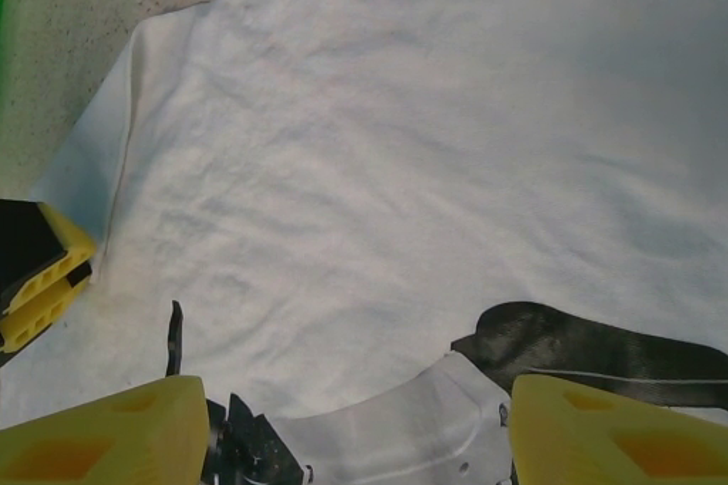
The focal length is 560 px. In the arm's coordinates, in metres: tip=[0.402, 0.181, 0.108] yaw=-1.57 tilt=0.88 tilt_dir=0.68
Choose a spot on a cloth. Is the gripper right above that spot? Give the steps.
Cloth: at (515, 101)
Going straight down, the gripper lands at: (547, 356)
Error right in the image ≈ -0.004 m
Error up in the image ≈ 0.080 m
Image right, in the arm's axes = (cos(yaw), sin(yaw)) = (cos(-1.57), sin(-1.57)) = (0.001, -1.000)
Image up, in the arm's axes = (-sin(yaw), cos(yaw)) = (1.000, 0.001)
Move = error right · image right + error up · image up = -0.004 · (0.001, -1.000) + 0.080 · (1.000, 0.001) = (0.080, 0.004) m
New position = tip + move = (0.402, 0.181) + (0.080, 0.004) = (0.482, 0.185) m
Distance to move = √(0.080² + 0.004²) = 0.080 m
Lined up (within 0.02 m)? 0.080 ≥ 0.02, so no
